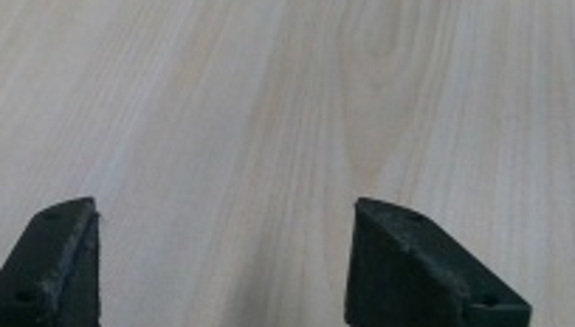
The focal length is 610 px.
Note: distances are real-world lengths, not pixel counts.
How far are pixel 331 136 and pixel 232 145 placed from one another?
0.099ft

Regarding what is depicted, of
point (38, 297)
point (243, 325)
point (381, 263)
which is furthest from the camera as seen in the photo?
point (243, 325)

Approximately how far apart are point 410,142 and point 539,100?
4.8 cm

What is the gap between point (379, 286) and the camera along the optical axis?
9.7cm

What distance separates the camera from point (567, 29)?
236 millimetres

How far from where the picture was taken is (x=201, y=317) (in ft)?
0.498

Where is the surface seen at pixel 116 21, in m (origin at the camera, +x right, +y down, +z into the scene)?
(-0.061, -0.051, 0.215)

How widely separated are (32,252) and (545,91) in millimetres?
182

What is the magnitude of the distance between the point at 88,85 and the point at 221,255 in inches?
2.98

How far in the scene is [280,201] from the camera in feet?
0.579

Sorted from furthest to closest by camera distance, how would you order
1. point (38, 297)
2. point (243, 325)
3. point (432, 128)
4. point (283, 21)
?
point (283, 21), point (432, 128), point (243, 325), point (38, 297)

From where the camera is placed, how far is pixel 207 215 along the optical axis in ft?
0.560

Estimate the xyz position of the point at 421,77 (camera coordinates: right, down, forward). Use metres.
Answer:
(0.042, -0.027, 0.213)

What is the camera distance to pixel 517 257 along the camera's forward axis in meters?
0.176

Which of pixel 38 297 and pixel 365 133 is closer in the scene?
pixel 38 297

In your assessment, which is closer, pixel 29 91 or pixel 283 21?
pixel 29 91

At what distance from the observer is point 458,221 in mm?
180

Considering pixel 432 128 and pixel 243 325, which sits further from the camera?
pixel 432 128

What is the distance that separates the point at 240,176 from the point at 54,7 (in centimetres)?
10.0

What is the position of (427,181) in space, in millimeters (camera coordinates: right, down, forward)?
(39, 6, 187)

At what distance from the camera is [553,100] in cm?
21.4

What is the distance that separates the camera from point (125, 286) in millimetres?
154

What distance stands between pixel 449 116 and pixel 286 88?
0.051 metres
